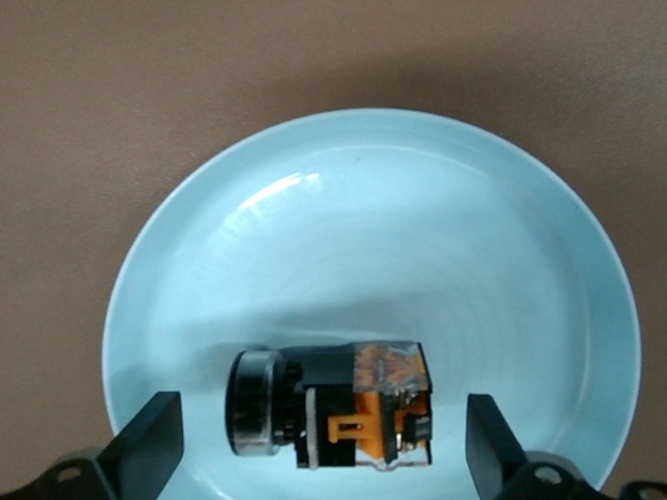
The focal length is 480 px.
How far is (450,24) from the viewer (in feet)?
0.519

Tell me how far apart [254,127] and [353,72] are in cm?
3.9

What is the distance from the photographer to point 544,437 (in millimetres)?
184

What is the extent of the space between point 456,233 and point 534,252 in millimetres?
28

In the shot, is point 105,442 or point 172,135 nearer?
point 172,135

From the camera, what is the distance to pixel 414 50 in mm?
160

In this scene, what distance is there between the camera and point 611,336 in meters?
0.167

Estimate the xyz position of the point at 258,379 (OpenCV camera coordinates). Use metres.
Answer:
(-0.025, 0.043, 0.162)

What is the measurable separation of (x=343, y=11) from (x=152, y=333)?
0.427ft

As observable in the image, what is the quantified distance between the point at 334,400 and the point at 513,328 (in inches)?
2.85

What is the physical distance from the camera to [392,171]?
6.40 inches

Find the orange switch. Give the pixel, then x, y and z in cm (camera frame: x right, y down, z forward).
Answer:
(332,408), at (0.0, 4.9, 15.2)

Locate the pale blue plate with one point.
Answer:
(513, 218)

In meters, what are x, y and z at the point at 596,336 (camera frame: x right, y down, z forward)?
(0.095, 0.031, 0.170)

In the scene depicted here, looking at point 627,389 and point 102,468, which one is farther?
point 627,389

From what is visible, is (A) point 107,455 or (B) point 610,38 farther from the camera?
(B) point 610,38

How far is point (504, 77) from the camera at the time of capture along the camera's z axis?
0.528 feet

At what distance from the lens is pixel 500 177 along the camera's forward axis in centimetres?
15.8

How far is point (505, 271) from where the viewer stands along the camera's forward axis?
0.171 m
